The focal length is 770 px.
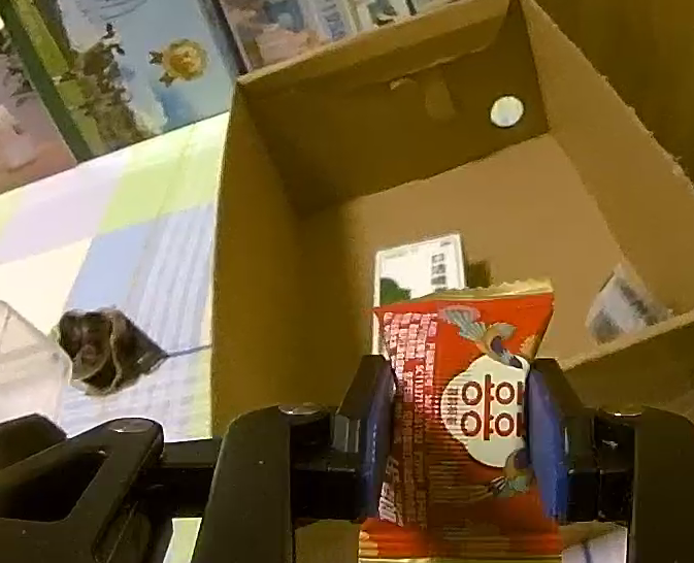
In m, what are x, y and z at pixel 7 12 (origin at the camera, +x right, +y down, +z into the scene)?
(-0.356, -0.260, 0.704)

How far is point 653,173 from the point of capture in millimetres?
343

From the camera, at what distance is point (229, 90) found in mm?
785

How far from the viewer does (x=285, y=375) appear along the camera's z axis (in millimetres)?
417

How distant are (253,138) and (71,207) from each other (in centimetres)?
32.3

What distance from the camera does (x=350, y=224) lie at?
58.6 centimetres

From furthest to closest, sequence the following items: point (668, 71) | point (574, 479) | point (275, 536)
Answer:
1. point (668, 71)
2. point (574, 479)
3. point (275, 536)

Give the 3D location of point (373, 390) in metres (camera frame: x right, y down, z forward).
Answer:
(0.004, 0.018, 0.126)

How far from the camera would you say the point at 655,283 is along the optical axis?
0.404 meters

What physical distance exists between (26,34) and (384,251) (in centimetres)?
48.0

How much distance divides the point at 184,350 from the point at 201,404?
6.1cm

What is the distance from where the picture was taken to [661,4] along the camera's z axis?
85.3 cm

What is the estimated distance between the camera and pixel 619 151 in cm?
39.4

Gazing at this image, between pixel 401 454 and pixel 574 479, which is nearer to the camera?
pixel 574 479

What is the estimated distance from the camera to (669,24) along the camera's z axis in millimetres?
870

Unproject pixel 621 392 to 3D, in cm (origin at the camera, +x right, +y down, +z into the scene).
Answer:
(10.0, 4.3, 27.2)

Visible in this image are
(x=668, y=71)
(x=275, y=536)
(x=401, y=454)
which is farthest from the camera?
(x=668, y=71)

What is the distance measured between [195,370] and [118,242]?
0.686 feet

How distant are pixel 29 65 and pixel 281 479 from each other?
0.780m

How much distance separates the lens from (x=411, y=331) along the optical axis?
0.150 m

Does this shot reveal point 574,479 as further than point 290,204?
No

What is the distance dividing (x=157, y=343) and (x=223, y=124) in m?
0.311
